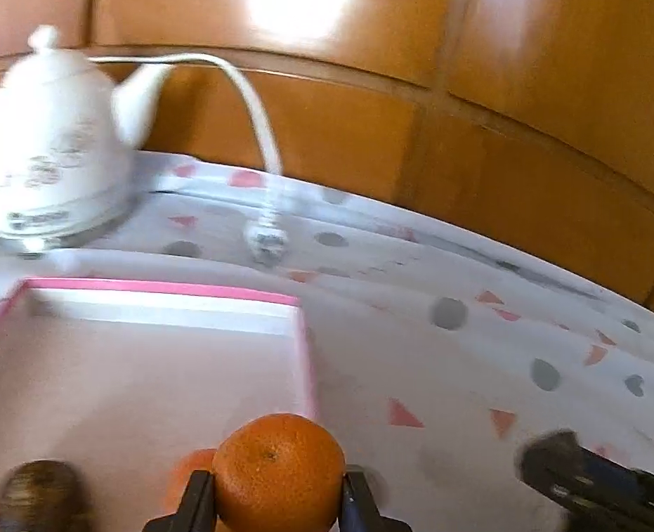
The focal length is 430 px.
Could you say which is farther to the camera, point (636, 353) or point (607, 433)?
point (636, 353)

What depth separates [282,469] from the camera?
0.334 ft

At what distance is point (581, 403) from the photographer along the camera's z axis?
0.31m

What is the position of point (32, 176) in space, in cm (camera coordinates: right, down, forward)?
(-22.6, -8.6, 28.1)

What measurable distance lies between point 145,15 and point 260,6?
12.3cm

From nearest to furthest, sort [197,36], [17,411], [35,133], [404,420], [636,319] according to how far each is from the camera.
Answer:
1. [17,411]
2. [404,420]
3. [35,133]
4. [197,36]
5. [636,319]

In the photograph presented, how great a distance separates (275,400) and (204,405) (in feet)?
0.13

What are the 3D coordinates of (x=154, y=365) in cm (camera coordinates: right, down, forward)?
(-9.9, 5.5, 22.9)

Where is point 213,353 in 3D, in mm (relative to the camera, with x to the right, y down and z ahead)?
(-68, 52, 248)

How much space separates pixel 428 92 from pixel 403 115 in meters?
0.04

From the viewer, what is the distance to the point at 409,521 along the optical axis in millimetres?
184

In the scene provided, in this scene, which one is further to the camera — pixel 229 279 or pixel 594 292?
pixel 594 292

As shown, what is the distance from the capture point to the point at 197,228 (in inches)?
15.01

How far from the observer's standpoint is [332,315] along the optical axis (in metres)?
0.30

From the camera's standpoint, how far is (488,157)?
17.33 inches

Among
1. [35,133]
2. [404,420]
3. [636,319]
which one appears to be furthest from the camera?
[636,319]

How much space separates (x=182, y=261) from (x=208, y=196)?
0.15m

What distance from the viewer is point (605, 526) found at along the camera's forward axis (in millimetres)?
100

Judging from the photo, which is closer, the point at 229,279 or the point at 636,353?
the point at 229,279

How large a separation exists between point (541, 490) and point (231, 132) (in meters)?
0.43

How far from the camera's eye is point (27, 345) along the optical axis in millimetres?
218

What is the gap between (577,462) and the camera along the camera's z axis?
0.529 feet

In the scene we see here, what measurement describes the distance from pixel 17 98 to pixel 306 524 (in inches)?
14.31
